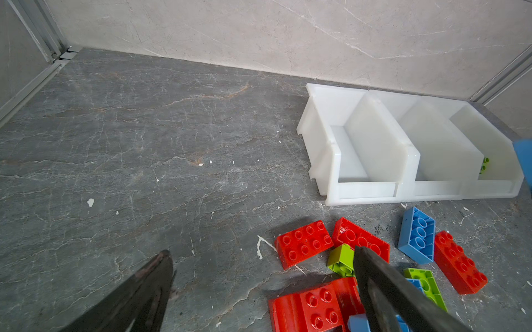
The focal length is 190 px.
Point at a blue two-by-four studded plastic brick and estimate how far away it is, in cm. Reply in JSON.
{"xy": [418, 228], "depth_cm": 25.8}
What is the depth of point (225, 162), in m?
0.284
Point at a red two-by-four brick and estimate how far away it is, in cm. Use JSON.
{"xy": [468, 280], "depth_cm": 23.2}
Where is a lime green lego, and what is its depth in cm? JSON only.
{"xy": [414, 273], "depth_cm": 22.9}
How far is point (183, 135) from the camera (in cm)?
30.0
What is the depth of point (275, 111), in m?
0.378
